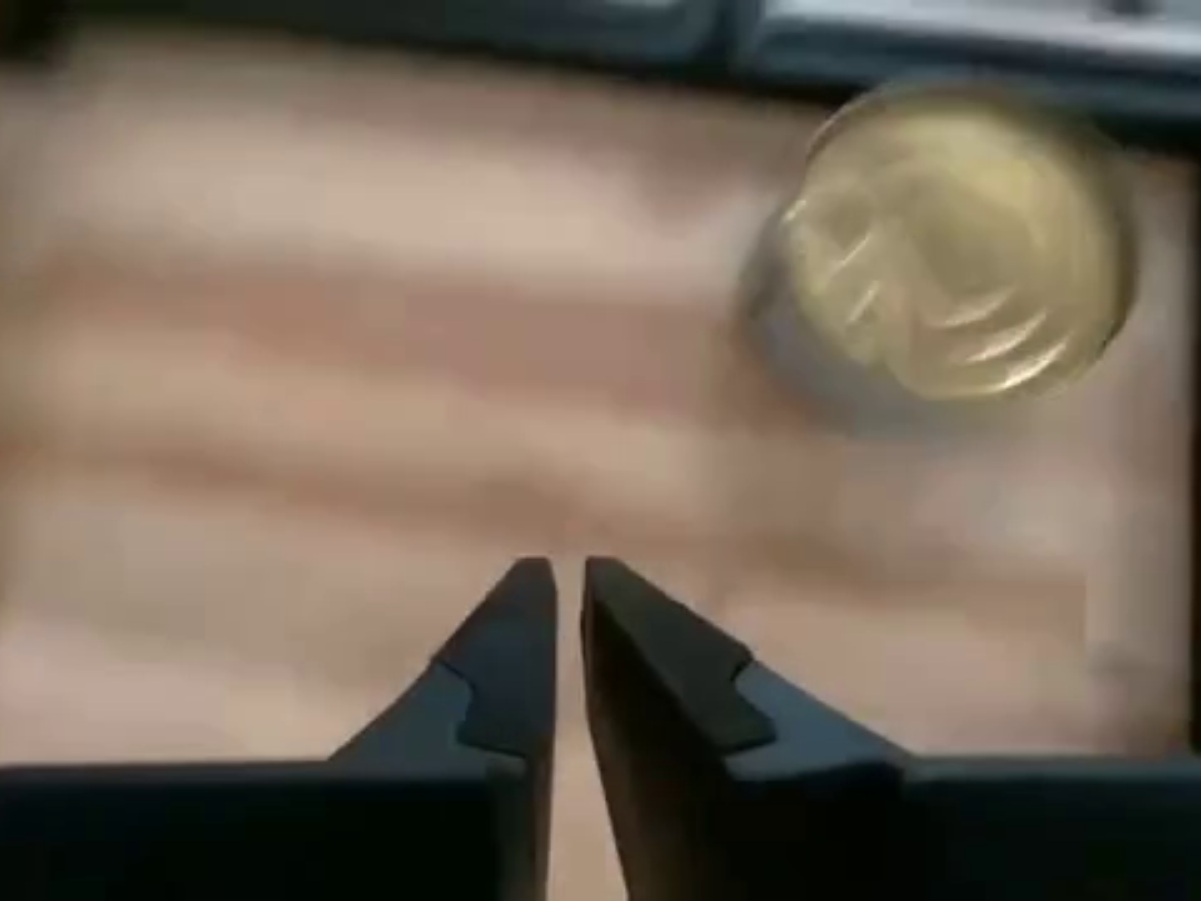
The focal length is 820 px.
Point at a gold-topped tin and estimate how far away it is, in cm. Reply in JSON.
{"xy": [949, 251], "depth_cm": 20.2}
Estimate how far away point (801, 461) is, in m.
0.223
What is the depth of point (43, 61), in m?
0.254
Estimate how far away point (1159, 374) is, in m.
0.223
